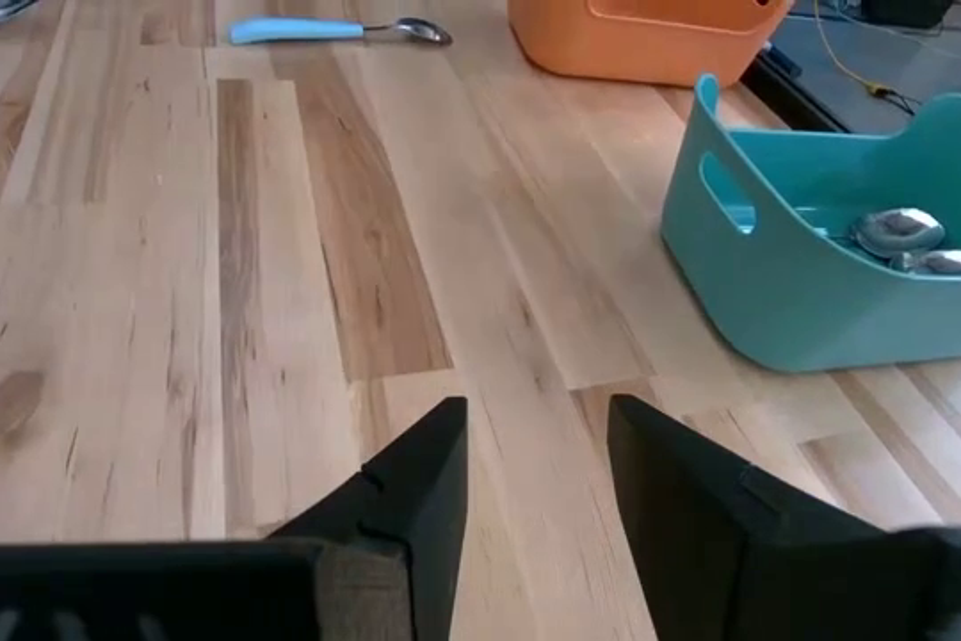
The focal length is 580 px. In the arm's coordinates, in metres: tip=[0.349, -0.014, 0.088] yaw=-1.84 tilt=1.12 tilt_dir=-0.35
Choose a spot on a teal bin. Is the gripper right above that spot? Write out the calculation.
Teal bin: at (810, 308)
Spot straight below the gripper: (468, 597)
Gap right in the picture ≈ 0.129 m
Gap up in the picture ≈ 0.101 m
Picture right, in the arm's axes = (cos(yaw), sin(yaw)) = (cos(-1.84), sin(-1.84)) = (-0.266, -0.964)
Picture up, in the arm's axes = (-sin(yaw), cos(yaw)) = (0.964, -0.266)
Move = gap right × picture right + gap up × picture up = 0.129 × (-0.266, -0.964) + 0.101 × (0.964, -0.266) = (0.063, -0.151) m
Goal = tip + move = (0.349, -0.014) + (0.063, -0.151) = (0.412, -0.165) m
Length of the move = √(0.063² + (-0.151)²) = 0.164 m
Lined up (within 0.02 m)? 0.164 ≥ 0.02, so no
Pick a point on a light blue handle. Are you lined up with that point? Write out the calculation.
Light blue handle: at (260, 29)
Spot straight below the gripper: (468, 597)
Gap right in the picture ≈ -0.149 m
Gap up in the picture ≈ 0.334 m
Picture right, in the arm's axes = (cos(yaw), sin(yaw)) = (cos(-1.84), sin(-1.84)) = (-0.266, -0.964)
Picture up, in the arm's axes = (-sin(yaw), cos(yaw)) = (0.964, -0.266)
Move = gap right × picture right + gap up × picture up = -0.149 × (-0.266, -0.964) + 0.334 × (0.964, -0.266) = (0.362, 0.055) m
Goal = tip + move = (0.349, -0.014) + (0.362, 0.055) = (0.711, 0.041) m
Length of the move = √(0.362² + 0.055²) = 0.366 m
Lined up (within 0.02 m)? 0.366 ≥ 0.02, so no
